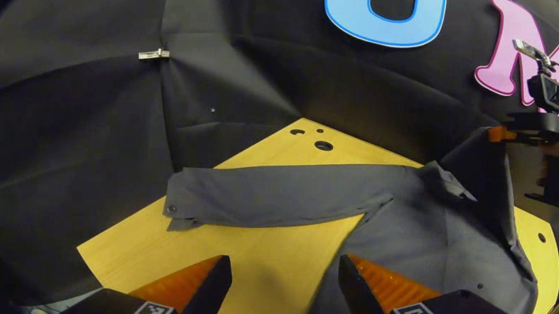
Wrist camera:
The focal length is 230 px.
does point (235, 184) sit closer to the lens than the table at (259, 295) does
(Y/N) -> N
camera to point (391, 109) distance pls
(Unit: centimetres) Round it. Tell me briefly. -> In camera coordinates, point (391, 109) has a depth of 57 cm.
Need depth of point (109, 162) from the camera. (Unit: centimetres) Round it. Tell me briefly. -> In this image, the depth of point (109, 162) is roughly 57 cm.
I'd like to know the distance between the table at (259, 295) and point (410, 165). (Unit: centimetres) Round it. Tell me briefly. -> The straight-line distance between the table at (259, 295) and point (410, 165) is 59 cm.
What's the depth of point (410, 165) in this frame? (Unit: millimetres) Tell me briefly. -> The depth of point (410, 165) is 612 mm.
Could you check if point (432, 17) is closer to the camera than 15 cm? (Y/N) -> N
